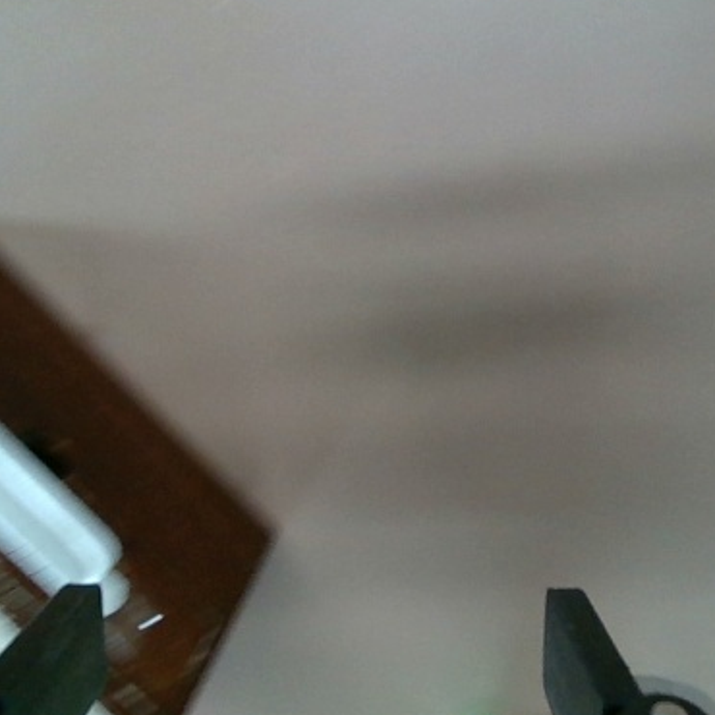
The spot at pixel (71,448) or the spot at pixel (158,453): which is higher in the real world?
spot at pixel (71,448)
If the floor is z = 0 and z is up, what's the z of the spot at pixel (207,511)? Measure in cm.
6.2
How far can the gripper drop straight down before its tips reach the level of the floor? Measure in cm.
35.6
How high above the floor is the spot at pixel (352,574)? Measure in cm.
0.0
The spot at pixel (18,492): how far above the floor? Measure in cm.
16.8
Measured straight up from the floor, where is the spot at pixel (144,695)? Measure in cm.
20.2
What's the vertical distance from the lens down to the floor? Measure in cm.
48.0
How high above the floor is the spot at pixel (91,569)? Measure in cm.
17.4
